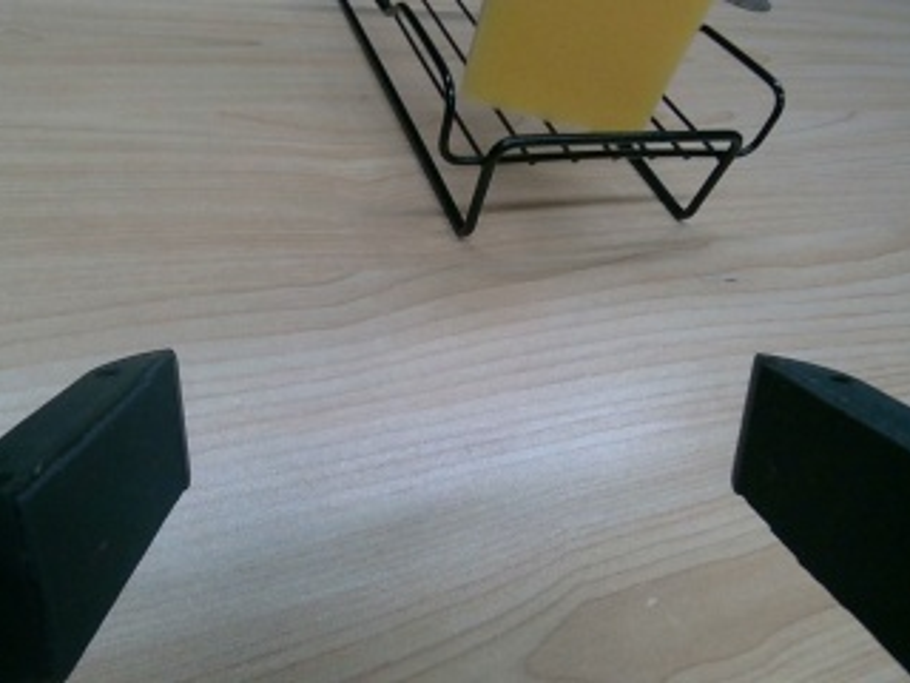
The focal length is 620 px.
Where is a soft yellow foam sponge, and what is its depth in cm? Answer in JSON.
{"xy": [575, 61], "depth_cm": 21.0}
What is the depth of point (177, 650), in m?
0.14
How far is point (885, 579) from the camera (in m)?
0.07
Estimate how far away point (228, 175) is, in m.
0.23
